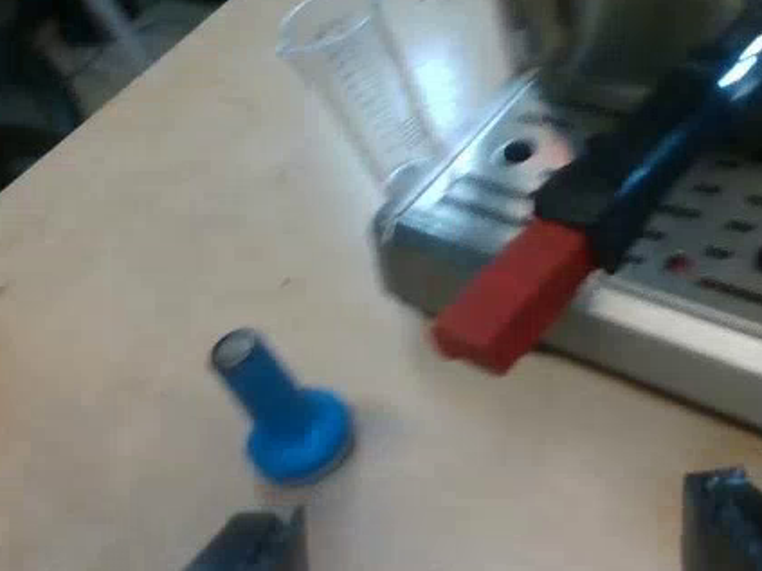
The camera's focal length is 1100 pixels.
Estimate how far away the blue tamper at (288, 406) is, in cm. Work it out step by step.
Physical size ≈ 7.2 cm
Edge pixels: (260, 335), (318, 479)
Size in pixels = √((318 − 260)² + (479 − 335)²) = 155 px
Distance = focal length × physical size ÷ size in pixels = 1100 × 7.2 ÷ 155 = 51.1 cm
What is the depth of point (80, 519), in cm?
53.0
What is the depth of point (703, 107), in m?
0.33
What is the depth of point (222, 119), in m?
0.75
